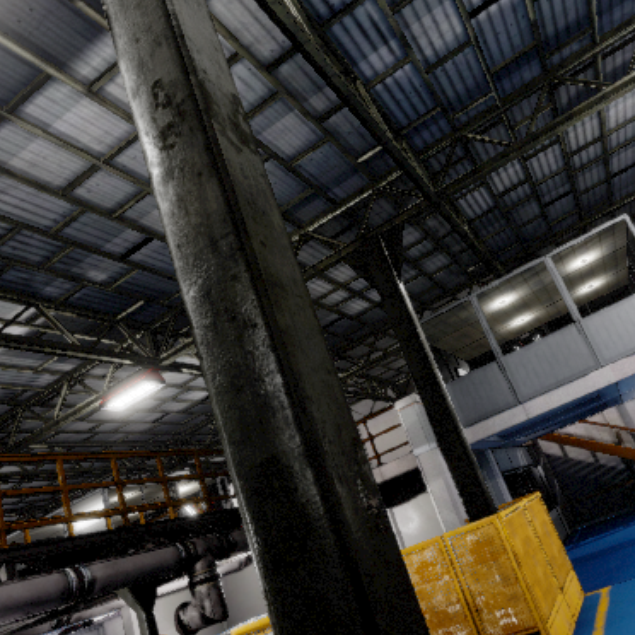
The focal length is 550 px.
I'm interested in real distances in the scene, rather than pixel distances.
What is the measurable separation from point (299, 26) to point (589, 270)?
11139 mm

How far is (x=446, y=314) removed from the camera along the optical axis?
14.0m

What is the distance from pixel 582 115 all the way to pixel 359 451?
9.44 meters

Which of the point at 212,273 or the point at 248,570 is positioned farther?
the point at 248,570

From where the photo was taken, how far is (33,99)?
7849 millimetres

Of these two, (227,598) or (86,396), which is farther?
(227,598)

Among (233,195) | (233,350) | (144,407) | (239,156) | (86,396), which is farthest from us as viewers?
(144,407)

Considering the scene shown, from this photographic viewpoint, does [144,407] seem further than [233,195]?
Yes

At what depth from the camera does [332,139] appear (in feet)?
32.5

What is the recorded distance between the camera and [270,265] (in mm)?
2495

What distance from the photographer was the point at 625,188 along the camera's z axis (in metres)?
15.3

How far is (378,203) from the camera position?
40.3ft

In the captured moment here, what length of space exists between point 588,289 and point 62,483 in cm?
1450

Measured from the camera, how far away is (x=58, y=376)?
598 inches

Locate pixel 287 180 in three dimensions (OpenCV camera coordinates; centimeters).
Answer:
(-50, -258, 1069)

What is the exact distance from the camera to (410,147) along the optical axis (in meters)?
10.6

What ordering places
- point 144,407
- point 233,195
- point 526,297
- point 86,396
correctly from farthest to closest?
1. point 144,407
2. point 86,396
3. point 526,297
4. point 233,195

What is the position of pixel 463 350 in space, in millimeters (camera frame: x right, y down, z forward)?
(4913, 1119, 17675)

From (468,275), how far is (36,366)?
12.3 m

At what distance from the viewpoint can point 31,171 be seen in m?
8.90

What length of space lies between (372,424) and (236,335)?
2526 centimetres

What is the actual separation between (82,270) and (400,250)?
6.20 metres

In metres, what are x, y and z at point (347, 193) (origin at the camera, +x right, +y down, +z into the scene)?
(0.69, -2.57, 11.61)
